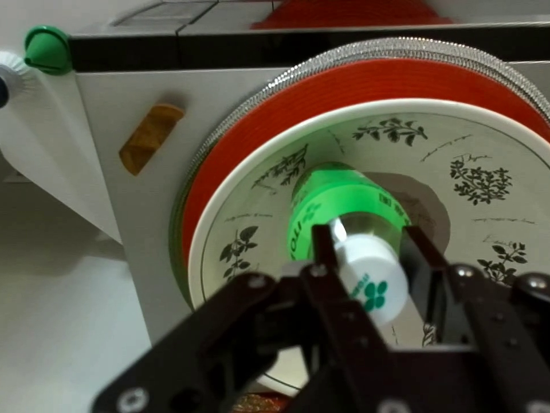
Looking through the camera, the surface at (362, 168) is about 0.338 m away.
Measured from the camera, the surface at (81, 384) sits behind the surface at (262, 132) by 0.274 m.
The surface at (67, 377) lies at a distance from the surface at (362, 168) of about 0.543 m.
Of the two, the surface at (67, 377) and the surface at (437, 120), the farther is the surface at (67, 377).
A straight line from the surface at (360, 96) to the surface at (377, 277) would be 0.196 m long.
